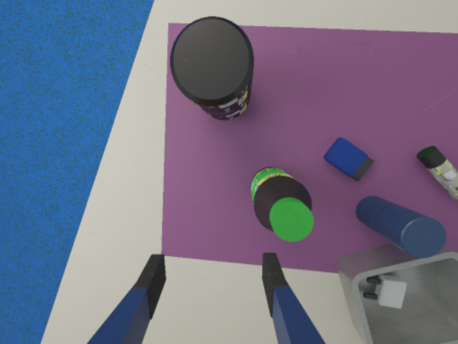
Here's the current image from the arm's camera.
The end effector points straight at the plug at column 387, row 290 after shifting 21.4 cm right and 13.6 cm down.
Along the gripper's pointing direction, the tray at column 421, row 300 lies ahead of the fingertips by 14.3 cm.
The bottle is located 6.7 cm from the end effector's fingertips.
Measured against the surface at column 128, row 245 and the cylinder at column 402, row 227, the gripper tips sit closer to the cylinder at column 402, row 227.
